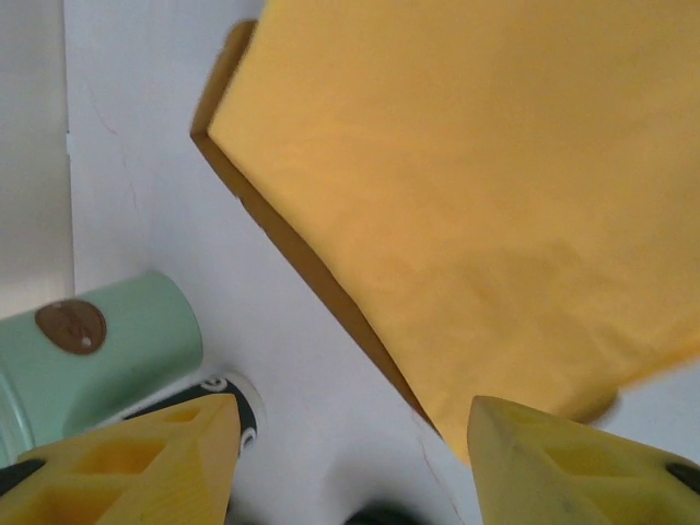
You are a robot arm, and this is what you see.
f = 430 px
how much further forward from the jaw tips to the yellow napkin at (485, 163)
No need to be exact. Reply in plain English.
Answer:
The fingertips would come level with the yellow napkin at (485, 163) after a forward move of 8 cm.
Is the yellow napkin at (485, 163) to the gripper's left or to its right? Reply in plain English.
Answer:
To bring the tool in line with the yellow napkin at (485, 163), nudge it right.
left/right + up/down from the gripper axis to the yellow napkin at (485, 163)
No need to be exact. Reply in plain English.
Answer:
Aligning the claw with the yellow napkin at (485, 163) in the gripper's own frame takes 5 cm right and 4 cm up.
